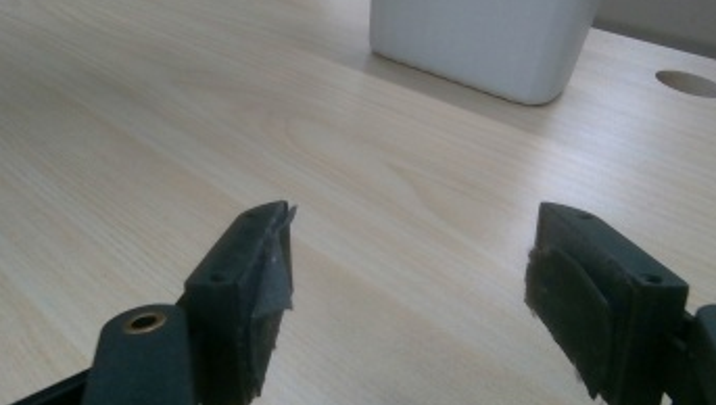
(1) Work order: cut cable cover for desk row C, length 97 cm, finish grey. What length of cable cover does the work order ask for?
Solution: 97 cm
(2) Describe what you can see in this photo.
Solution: Two black gripper fingers with worn, ragged pads reach in from the bottom over a light wood-grain tabletop. Behind them stands the lower part of a white object with rounded corners, and there is a round hole in the tabletop to the right. The space between the fingers is empty.
(3) Quick one: depth of pixel (40, 117) (mm)? Roughly is fine.
Solution: Approximately 247 mm.
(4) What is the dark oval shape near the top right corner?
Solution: A hole in the surface
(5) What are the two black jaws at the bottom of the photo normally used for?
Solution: They are used to grasp and hold things.
(6) Estimate depth: pixel (318, 280). I need it in mm. Roughly is fine.
Solution: Approximately 170 mm.
(7) Going by depth from the camera, is pixel (19, 184) the nearer one relative to the spot seen at (487, 15)?
Solution: Yes.
(8) Pixel (55, 19) is how far from the camera (mm)? Roughly is fine.
Solution: Approximately 356 mm.
